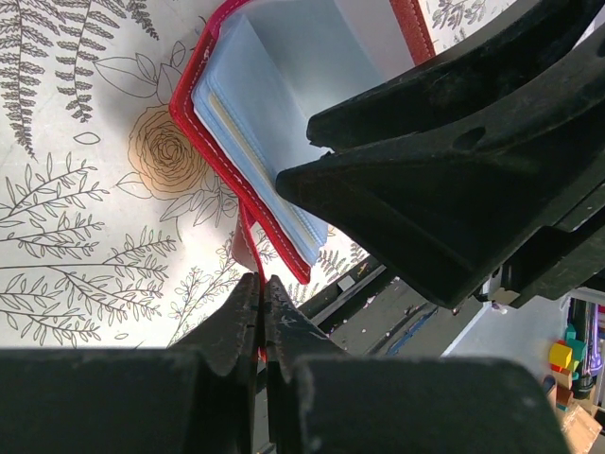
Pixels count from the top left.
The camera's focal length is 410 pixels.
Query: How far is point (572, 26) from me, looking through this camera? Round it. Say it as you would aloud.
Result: thirteen centimetres
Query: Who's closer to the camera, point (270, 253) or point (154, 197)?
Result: point (154, 197)
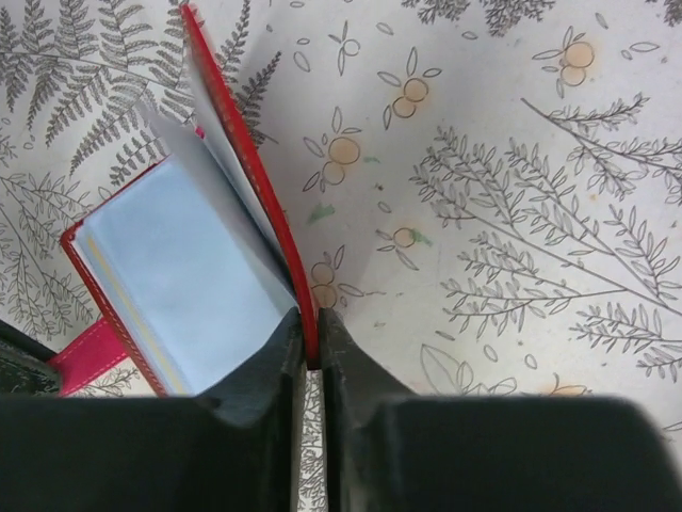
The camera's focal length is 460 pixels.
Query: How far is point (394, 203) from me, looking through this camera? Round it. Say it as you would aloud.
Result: nineteen centimetres
